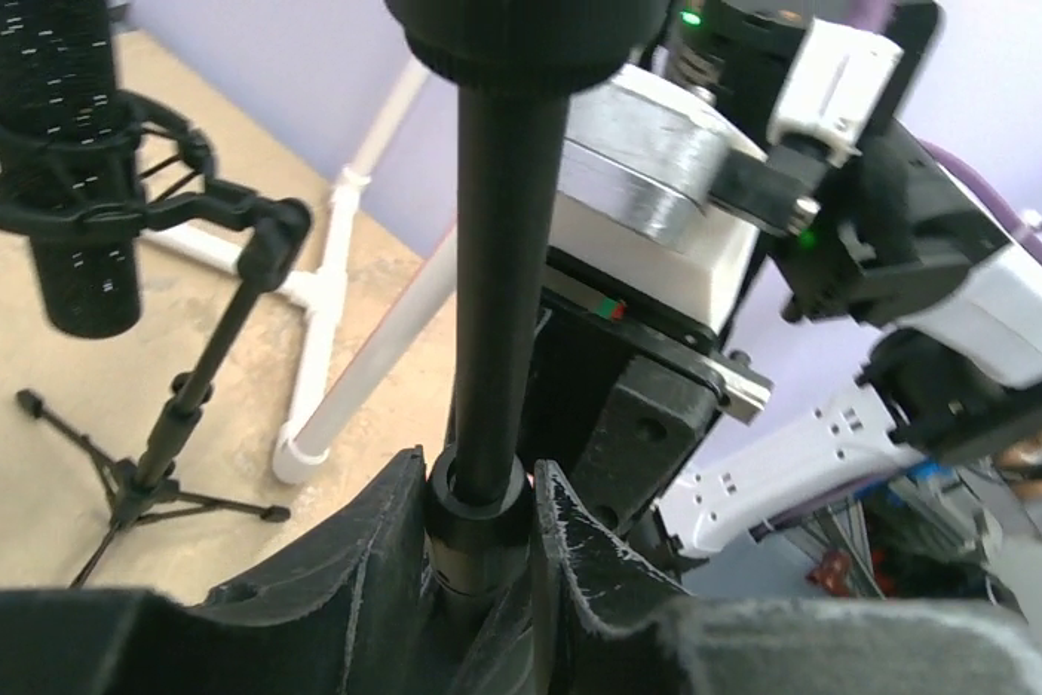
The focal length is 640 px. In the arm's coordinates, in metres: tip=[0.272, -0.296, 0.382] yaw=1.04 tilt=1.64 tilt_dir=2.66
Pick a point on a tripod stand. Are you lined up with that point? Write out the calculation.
Tripod stand: pixel (140, 483)
Spot straight below the gripper: below the image
Gap right in the image ≈ -0.073 m
Gap up in the image ≈ 0.136 m
Image right, in the arm's axes = (cos(yaw), sin(yaw)) = (cos(1.04), sin(1.04)) = (0.506, 0.862)
Image up, in the arm's axes = (-sin(yaw), cos(yaw)) = (-0.862, 0.506)
Move = gap right * image right + gap up * image up = -0.073 * (0.506, 0.862) + 0.136 * (-0.862, 0.506) = (-0.154, 0.006) m
New position = tip + move = (0.272, -0.296) + (-0.154, 0.006) = (0.118, -0.290) m
Length of the move = sqrt((-0.154)^2 + 0.006^2) = 0.154 m
Lined up (within 0.02 m)? 0.154 >= 0.02, so no
